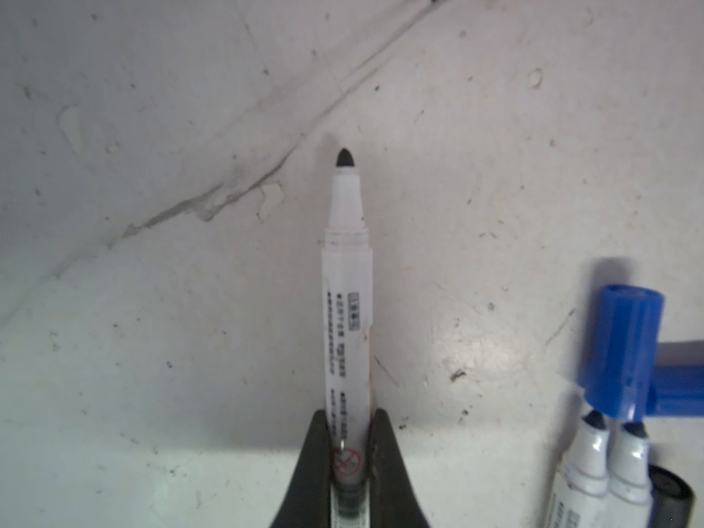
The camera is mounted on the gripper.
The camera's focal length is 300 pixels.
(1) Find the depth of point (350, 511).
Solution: 8.4 cm
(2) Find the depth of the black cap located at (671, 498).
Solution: 9.4 cm
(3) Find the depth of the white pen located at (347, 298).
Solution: 7.3 cm
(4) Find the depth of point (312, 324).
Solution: 9.2 cm
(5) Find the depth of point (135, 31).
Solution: 7.4 cm
